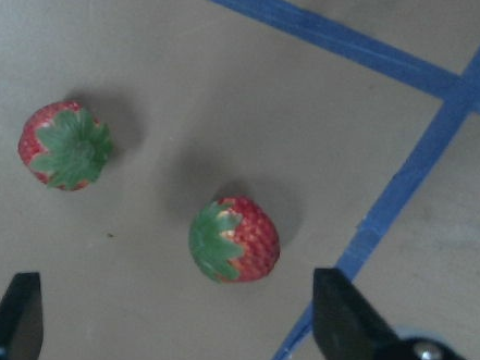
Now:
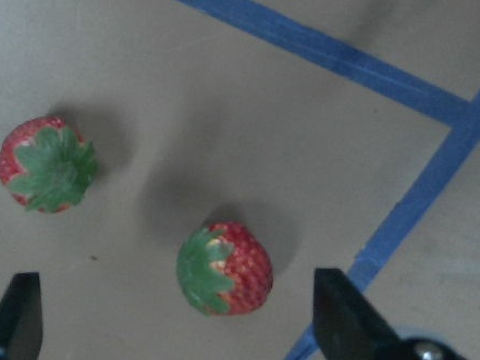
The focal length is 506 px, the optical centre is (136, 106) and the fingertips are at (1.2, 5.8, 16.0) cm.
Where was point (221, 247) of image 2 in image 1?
[230, 217]
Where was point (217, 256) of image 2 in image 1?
[226, 226]
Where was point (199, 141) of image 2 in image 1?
[207, 121]
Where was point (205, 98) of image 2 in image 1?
[211, 80]
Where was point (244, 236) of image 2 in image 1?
[251, 208]
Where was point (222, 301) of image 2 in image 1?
[232, 268]
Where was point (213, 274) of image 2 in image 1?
[224, 242]
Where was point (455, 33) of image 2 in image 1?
[443, 11]
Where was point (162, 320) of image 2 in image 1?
[176, 292]
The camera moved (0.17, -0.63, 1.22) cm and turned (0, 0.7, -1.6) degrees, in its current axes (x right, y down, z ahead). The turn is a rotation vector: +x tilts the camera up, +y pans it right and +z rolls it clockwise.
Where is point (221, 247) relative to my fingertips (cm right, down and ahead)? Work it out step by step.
Match in image 1: (230, 217)
Lens distortion: small
Corrected for the turn = (230, 217) rotated by (0, -0.7, 1.6) degrees = (220, 219)
Parallax in y = 219 − 247 = -28 px
Pixels from centre = 219 − 106 = 113 px
Depth = (focal length × move down − pixels from centre × move ahead) ÷ parallax = (506 × (-0.63) − 113 × 1.22) ÷ (-28) = (-318.78 − 137.86) ÷ (-28) = -456.64 ÷ (-28) = 16.3 cm
Right of the camera = (x − centre x) × depth ÷ focal length = (221 − 136) × 16.3 ÷ 506 = 2.7 cm
Down from the camera = (y − centre y) × depth ÷ focal length = (247 − 106) × 16.3 ÷ 506 = 4.5 cm
From the fingertips = (right, down, depth) − fingertips = (2.7, 4.5, 16.3) − (1.2, 5.8, 16.0) = (1.5, -1.3, 0.3) cm
Between the fingers? maybe
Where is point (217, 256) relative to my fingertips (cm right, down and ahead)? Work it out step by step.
Match in image 1: (226, 226)
Lens distortion: small
Corrected for the turn = (226, 226) rotated by (0, -0.7, 1.6) degrees = (216, 228)
Parallax in y = 228 − 256 = -28 px
Pixels from centre = 228 − 106 = 122 px
Depth = (focal length × move down − pixels from centre × move ahead) ÷ parallax = (506 × (-0.63) − 122 × 1.22) ÷ (-28) = (-318.78 − 148.84) ÷ (-28) = -467.62 ÷ (-28) = 16.7 cm
Right of the camera = (x − centre x) × depth ÷ focal length = (217 − 136) × 16.7 ÷ 506 = 2.7 cm
Down from the camera = (y − centre y) × depth ÷ focal length = (256 − 106) × 16.7 ÷ 506 = 5.0 cm
From the fingertips = (right, down, depth) − fingertips = (2.7, 5.0, 16.7) − (1.2, 5.8, 16.0) = (1.5, -0.8, 0.7) cm
Between the fingers? maybe
